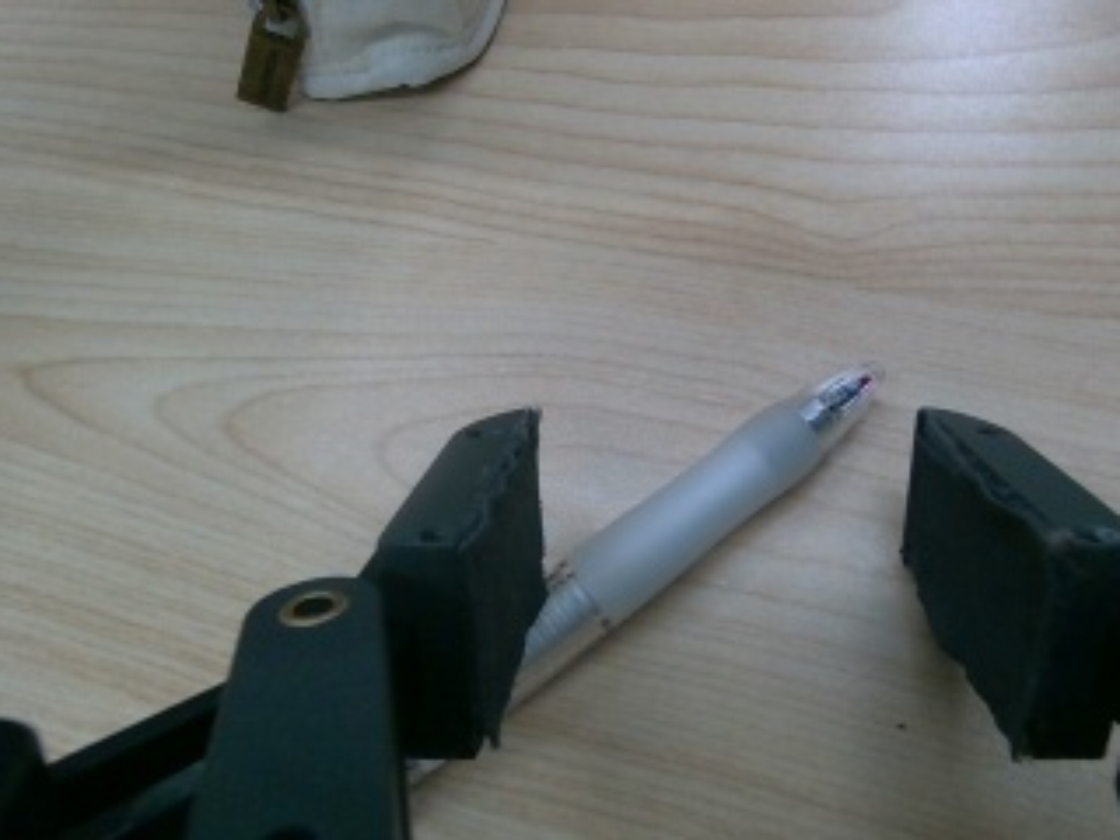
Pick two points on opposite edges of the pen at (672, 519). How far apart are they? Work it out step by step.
Real size ~ 1.1 cm
Opposite edges: (654, 495), (701, 555)
Size in the image = sqrt((701 - 654)**2 + (555 - 495)**2) = 76 px
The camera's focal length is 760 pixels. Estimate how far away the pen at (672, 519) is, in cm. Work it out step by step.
Depth = focal length * real size / size in the image = 760 * 1.1 / 76 = 11.0 cm
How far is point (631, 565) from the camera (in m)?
0.104
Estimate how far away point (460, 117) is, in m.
0.161
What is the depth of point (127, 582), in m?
0.120
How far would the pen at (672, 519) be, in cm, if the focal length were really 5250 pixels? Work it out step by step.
Depth = focal length * real size / size in the image = 5250 * 1.1 / 76 = 76.0 cm
